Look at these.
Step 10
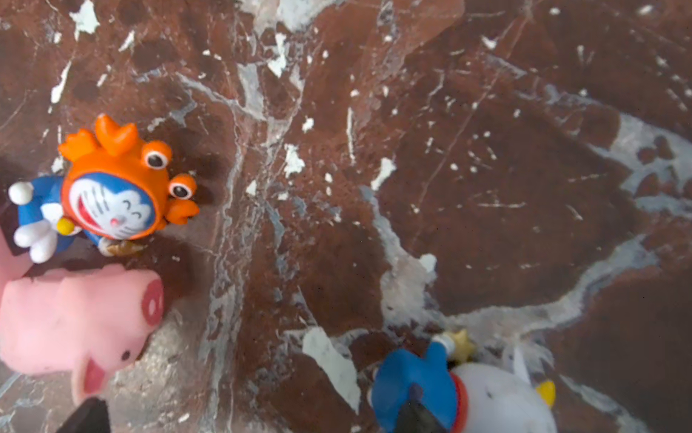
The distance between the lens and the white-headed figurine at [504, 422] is 11.7 centimeters.
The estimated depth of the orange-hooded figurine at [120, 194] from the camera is 9.6 centimeters.
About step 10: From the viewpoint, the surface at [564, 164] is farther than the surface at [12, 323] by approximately 4.8 centimeters.
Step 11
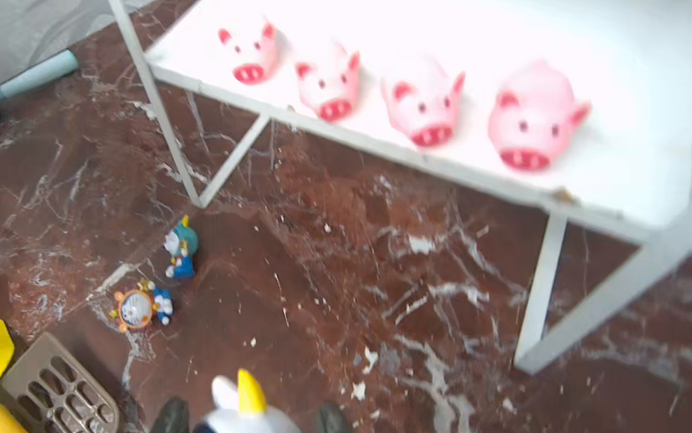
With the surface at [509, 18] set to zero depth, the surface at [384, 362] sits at 5.6 centimeters.
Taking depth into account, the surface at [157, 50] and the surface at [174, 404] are 23.8 centimeters apart.
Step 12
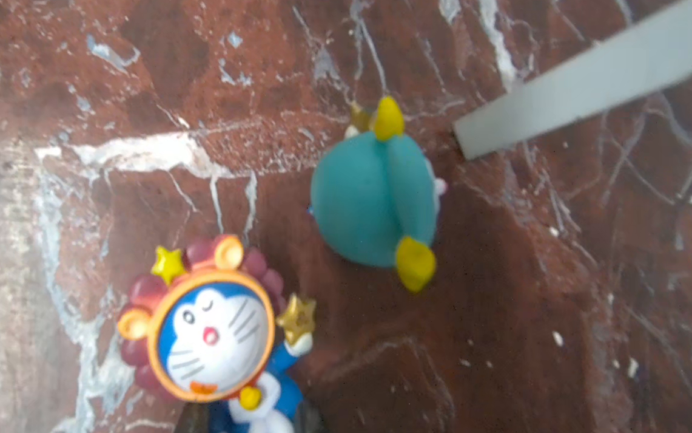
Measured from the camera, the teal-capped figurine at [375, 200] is 8.8 centimeters away.
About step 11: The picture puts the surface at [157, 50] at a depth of 25.3 centimeters.
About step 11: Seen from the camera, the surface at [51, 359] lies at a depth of 28.4 centimeters.
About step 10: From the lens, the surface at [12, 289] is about 9.6 centimeters away.
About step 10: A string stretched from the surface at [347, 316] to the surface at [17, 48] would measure 13.7 centimeters.
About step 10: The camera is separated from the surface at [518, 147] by 14.1 centimeters.
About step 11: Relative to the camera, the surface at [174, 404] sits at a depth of 8.7 centimeters.
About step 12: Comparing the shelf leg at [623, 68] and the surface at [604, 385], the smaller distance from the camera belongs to the shelf leg at [623, 68].
